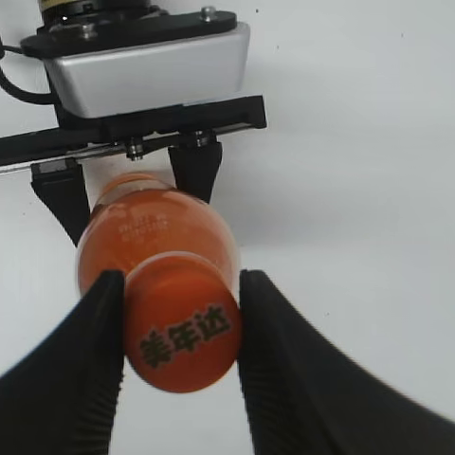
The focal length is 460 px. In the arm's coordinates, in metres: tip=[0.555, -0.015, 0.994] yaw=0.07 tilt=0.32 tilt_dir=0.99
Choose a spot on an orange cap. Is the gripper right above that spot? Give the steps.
Orange cap: pixel (180, 331)
Where the gripper would land: (183, 307)
Gap right in the picture ≈ -0.003 m
Gap up in the picture ≈ -0.001 m
Picture right, in the arm's axes = (cos(yaw), sin(yaw)) = (cos(0.07), sin(0.07)) = (0.998, 0.070)
Picture up, in the arm's axes = (-sin(yaw), cos(yaw)) = (-0.070, 0.998)
Move = gap right × picture right + gap up × picture up = -0.003 × (0.998, 0.070) + (-0.001) × (-0.070, 0.998) = (-0.003, -0.001) m
New position = tip + move = (0.555, -0.015) + (-0.003, -0.001) = (0.552, -0.016) m
Length of the move = √((-0.003)² + (-0.001)²) = 0.003 m
Lined up (within 0.02 m)? 0.003 < 0.02, so yes
